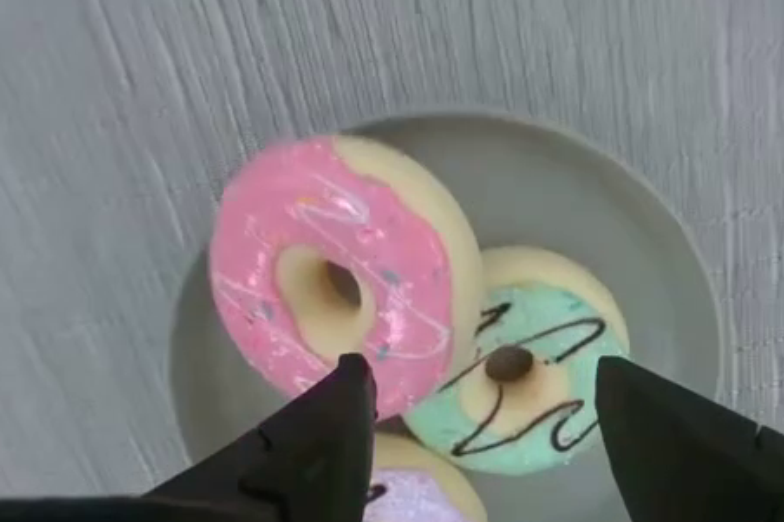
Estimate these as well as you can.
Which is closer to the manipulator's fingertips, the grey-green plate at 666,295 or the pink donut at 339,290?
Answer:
The pink donut is the nearer one.
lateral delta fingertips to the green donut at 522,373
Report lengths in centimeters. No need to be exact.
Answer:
For the green donut at 522,373: 2 centimetres to the right.
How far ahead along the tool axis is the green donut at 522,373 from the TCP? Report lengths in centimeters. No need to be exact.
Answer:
Approx. 8 centimetres.
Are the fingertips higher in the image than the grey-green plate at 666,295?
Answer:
No.
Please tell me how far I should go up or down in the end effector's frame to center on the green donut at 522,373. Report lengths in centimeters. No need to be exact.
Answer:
The up/down move of the end effector in its own frame that lines it up with the green donut at 522,373 is 4 centimetres down.
